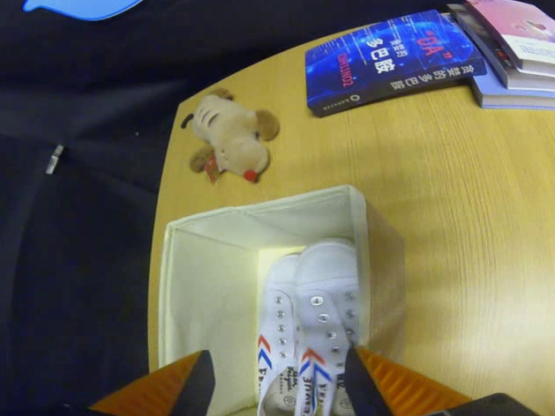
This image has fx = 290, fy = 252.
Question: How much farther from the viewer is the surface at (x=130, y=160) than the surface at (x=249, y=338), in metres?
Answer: Depth difference is 0.565 m.

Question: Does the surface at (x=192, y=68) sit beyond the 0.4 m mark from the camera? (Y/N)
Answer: Y

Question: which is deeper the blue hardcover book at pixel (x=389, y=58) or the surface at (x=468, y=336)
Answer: It would be the blue hardcover book at pixel (x=389, y=58).

